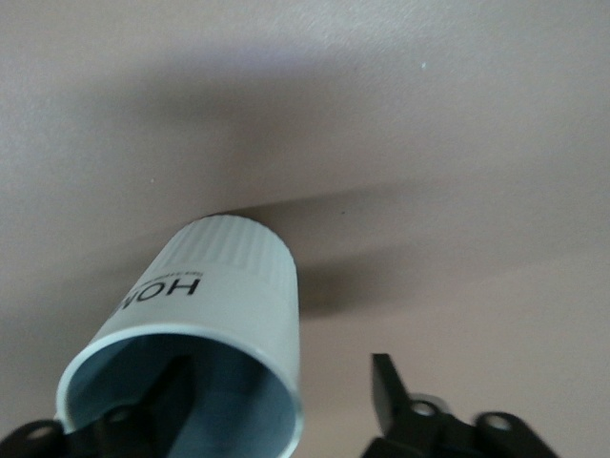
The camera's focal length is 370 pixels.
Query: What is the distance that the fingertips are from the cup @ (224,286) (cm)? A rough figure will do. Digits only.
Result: 5
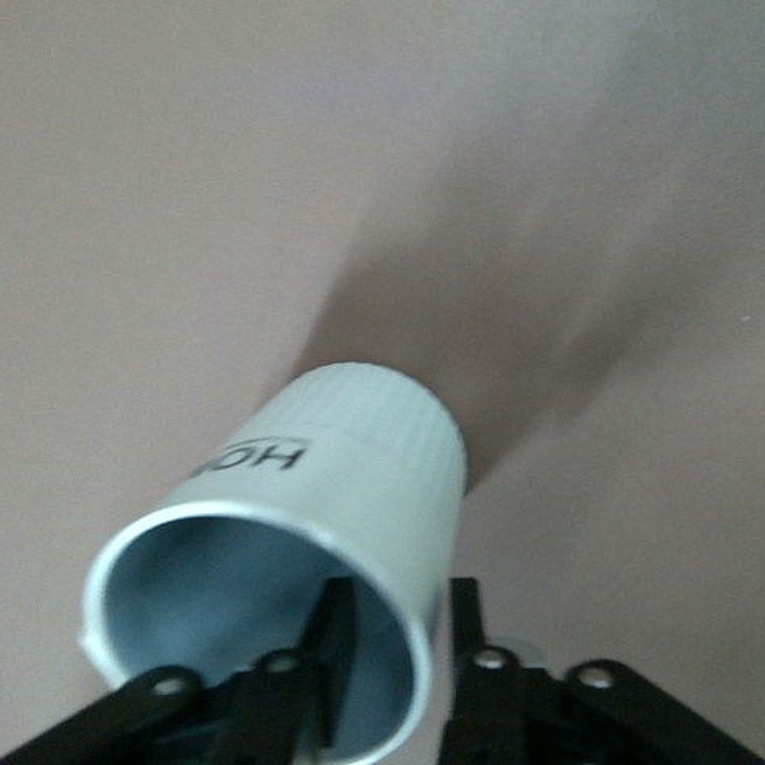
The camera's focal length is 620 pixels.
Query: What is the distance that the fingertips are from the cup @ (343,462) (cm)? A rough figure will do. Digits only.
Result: 5
